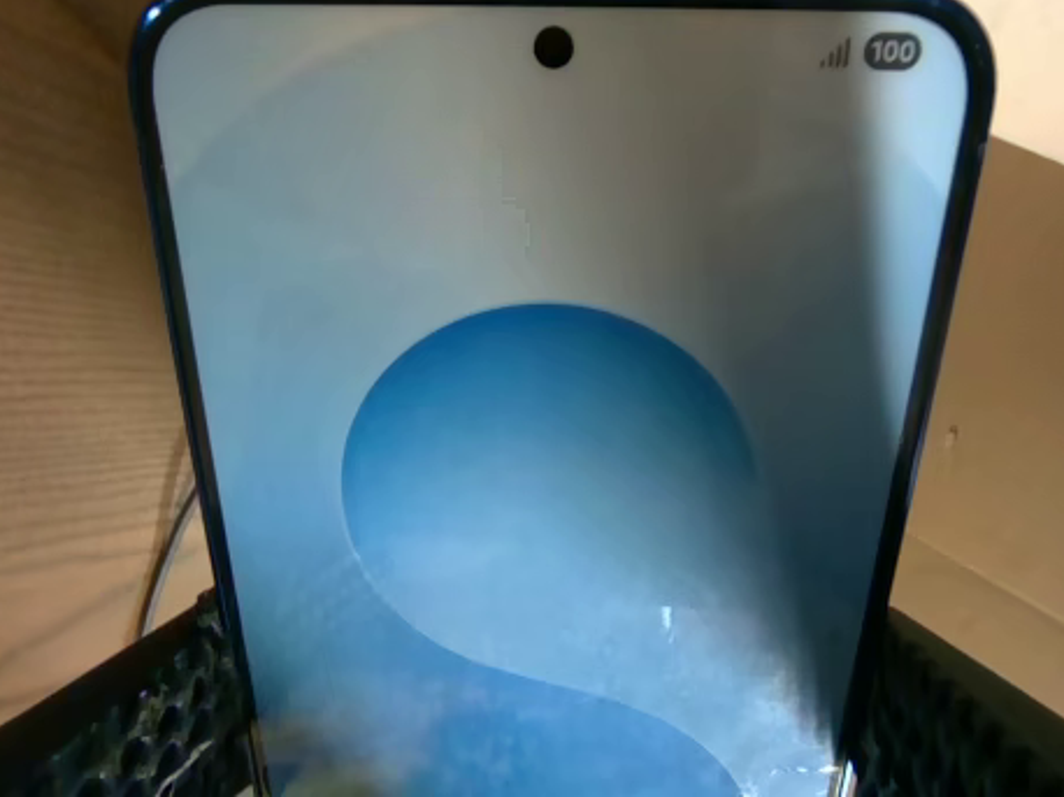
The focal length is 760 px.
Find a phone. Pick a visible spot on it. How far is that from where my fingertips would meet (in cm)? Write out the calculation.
Where the fingertips would meet: pixel (544, 647), depth ≈ 9.5 cm
Phone: pixel (558, 207), depth ≈ 6.8 cm
Forward = object depth − fingertip depth = 6.8 − 9.5 = -2.7 cm
Right of the fingertips ≈ 0.2 cm
Down from the fingertips ≈ -4.9 cm
Total distance = √(forward² + right² + down²) = √((-2.7)² + 0.2² + (-4.9)²) = 5.6 cm
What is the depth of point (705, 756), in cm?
8.9
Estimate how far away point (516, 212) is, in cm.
6.9
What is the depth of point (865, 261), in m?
0.069
